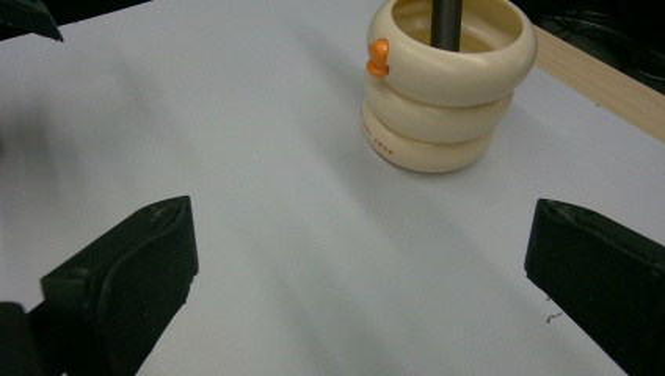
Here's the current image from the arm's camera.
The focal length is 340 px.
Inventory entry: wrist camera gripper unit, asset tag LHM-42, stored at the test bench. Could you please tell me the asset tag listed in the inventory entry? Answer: LHM-42
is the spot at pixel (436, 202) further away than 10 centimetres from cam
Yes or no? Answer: Yes.
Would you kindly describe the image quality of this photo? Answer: Slightly soft and grainy, with dim lighting
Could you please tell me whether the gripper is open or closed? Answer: Open
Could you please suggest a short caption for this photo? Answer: Robot gripper facing a cream ringed pot
